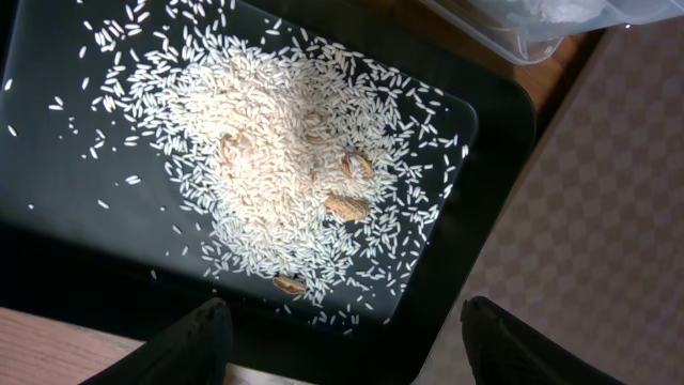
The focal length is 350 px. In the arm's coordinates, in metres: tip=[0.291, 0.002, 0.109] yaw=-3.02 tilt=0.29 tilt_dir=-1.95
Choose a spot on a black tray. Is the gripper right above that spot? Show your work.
Black tray: pixel (91, 289)
Going straight down, the gripper lands at: (316, 210)
Error right in the picture ~ -0.123 m
Error up in the picture ~ -0.038 m
Picture right, in the arm's axes = (cos(yaw), sin(yaw)) = (cos(-3.02), sin(-3.02)) = (-0.993, -0.121)
Picture up, in the arm's axes = (-sin(yaw), cos(yaw)) = (0.121, -0.993)
Move = error right * picture right + error up * picture up = -0.123 * (-0.993, -0.121) + (-0.038) * (0.121, -0.993) = (0.118, 0.053) m
Target = tip + move = (0.291, 0.002) + (0.118, 0.053) = (0.409, 0.055) m
Distance to move = sqrt(0.118**2 + 0.053**2) = 0.129 m
Lined up (within 0.02 m)? 0.129 >= 0.02, so no
